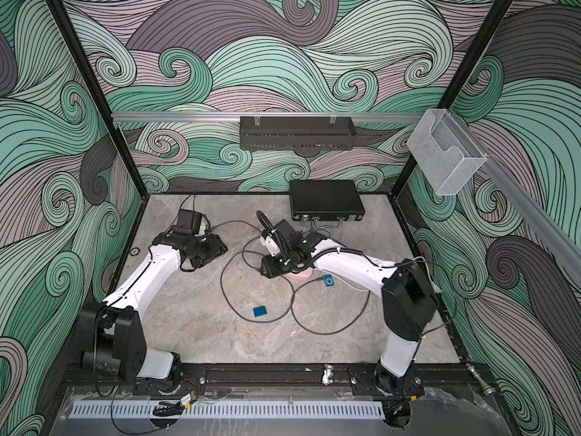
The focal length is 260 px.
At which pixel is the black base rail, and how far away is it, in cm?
(354, 379), 74.0 cm
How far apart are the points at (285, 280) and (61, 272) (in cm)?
69.9
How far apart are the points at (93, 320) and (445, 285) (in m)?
1.084
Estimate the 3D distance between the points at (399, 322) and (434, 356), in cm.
46.7
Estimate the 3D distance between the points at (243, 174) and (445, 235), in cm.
82.6
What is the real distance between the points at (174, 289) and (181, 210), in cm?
38.4
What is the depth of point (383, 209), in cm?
118.7
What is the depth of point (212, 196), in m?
1.240
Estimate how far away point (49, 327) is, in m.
0.717
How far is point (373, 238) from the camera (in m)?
1.077
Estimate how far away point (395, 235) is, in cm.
109.0
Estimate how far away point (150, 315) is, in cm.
87.6
